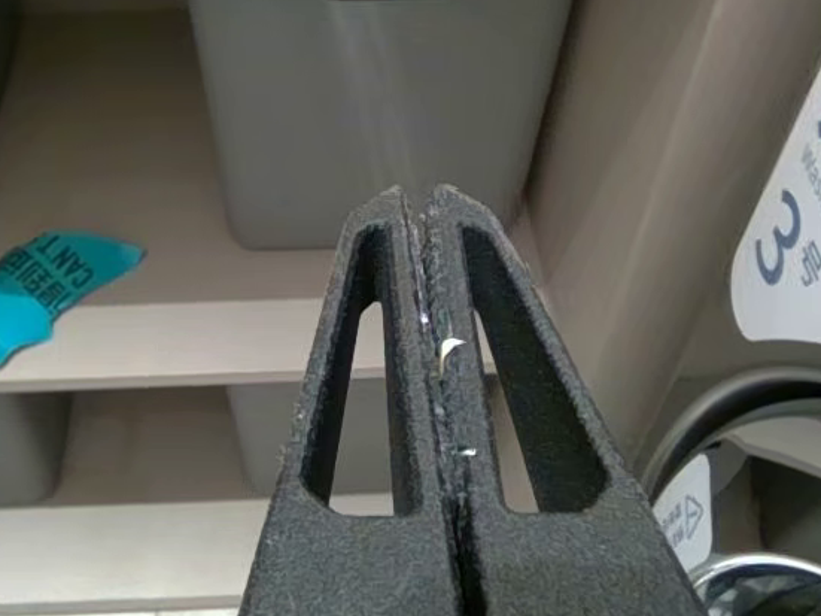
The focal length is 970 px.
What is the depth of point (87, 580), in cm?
100.6
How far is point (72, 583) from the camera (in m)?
1.004
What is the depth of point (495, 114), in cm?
67.4
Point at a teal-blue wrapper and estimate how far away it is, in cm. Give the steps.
Pixel: (8, 306)
Edge pixels: (16, 247), (63, 313)
Apparent span = sqrt((63 - 16)^2 + (313 - 247)^2) = 81 px
Real span: about 6.4 cm
Distance from the camera = focal length * real span / apparent span = 970 * 6.4 / 81 = 76.6 cm
